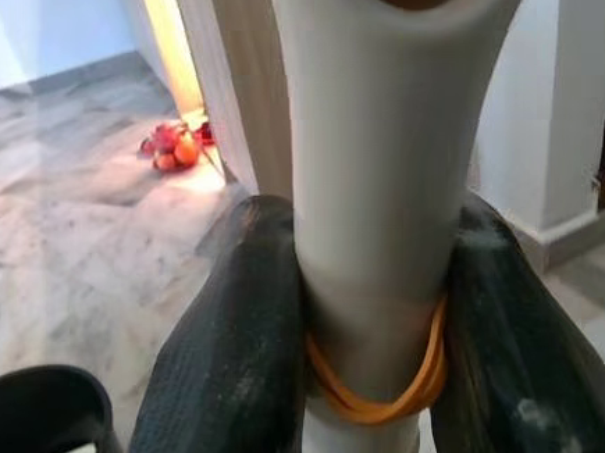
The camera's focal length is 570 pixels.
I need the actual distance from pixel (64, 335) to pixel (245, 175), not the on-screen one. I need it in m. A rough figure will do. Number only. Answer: 0.55
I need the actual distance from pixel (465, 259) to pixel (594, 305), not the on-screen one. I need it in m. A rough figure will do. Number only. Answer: 1.12
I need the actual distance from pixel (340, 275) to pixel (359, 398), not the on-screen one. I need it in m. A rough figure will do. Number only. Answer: 0.02
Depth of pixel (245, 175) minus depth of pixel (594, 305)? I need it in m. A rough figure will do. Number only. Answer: 0.37
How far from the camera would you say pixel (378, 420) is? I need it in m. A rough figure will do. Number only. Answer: 0.07
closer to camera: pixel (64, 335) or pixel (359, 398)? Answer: pixel (359, 398)
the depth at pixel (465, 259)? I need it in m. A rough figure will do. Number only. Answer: 0.07
